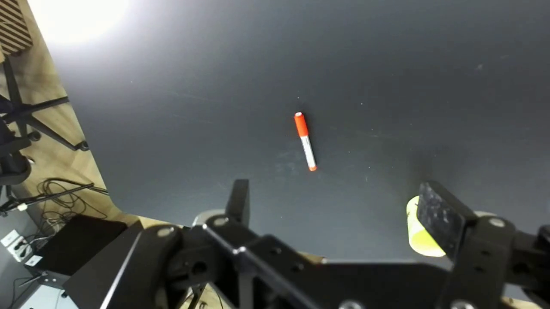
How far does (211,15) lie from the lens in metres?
0.57

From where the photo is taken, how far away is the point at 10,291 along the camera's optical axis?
7.550 feet

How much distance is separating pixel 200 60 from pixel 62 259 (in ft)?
7.58

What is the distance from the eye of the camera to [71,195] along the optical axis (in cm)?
255.0

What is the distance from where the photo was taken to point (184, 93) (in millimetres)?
688

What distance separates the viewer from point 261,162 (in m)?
0.74

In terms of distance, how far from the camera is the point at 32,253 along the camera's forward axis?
2.47 metres

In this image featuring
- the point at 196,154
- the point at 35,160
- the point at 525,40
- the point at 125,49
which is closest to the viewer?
the point at 525,40

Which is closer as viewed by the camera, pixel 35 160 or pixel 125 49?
pixel 125 49

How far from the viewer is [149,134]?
78.9 centimetres

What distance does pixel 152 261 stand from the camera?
0.304 feet

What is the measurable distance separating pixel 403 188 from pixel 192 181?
52.8 centimetres

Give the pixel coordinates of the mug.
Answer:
(419, 235)

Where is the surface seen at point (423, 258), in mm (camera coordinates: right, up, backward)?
(369, -258, -797)

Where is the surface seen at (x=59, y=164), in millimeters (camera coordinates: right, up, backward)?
(-1643, -61, -2385)

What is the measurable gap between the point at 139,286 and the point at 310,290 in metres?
0.04

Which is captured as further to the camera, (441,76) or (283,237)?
(283,237)

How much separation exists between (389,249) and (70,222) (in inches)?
104.87
